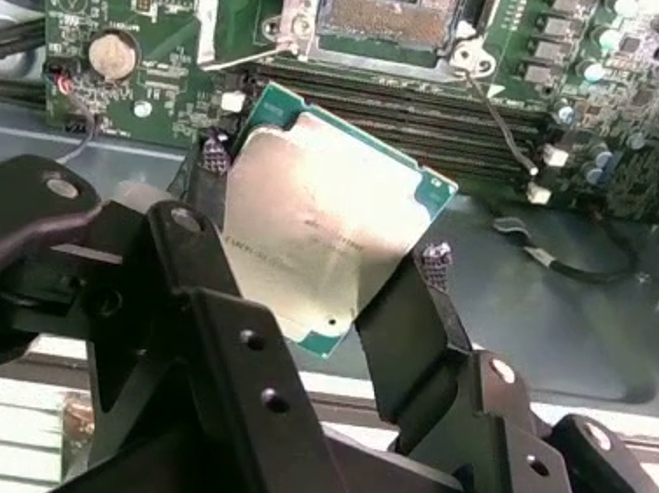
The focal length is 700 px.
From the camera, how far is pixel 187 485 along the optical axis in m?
0.072

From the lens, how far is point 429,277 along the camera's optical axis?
15.2 cm

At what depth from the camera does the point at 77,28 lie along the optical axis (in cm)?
28.9

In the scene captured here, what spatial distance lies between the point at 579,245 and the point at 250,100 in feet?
0.544

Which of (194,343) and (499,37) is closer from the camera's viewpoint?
(194,343)

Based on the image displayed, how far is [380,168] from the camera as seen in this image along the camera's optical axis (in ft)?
0.478

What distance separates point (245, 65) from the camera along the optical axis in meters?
0.302

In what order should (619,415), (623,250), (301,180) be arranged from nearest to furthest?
(301,180) < (619,415) < (623,250)

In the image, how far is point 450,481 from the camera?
0.098 m

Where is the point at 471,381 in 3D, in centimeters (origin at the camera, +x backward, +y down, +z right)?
(-12.1, 2.3, 2.4)

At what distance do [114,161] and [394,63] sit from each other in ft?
0.430

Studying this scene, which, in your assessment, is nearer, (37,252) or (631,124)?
(37,252)

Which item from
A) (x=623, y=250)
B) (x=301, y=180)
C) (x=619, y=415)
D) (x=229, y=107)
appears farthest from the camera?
(x=623, y=250)

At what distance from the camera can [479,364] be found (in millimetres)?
125

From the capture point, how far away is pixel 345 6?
0.951 feet

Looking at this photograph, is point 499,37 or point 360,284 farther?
point 499,37

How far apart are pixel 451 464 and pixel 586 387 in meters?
0.166

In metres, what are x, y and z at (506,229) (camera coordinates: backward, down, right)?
(-0.331, -0.008, 0.081)

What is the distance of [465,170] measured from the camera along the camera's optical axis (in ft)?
1.111

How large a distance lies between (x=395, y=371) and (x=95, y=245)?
67 mm

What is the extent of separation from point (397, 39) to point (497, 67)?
0.155ft

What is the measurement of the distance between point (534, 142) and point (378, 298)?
0.198 metres

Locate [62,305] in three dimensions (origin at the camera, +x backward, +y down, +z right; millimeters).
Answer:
(-104, 9, -42)
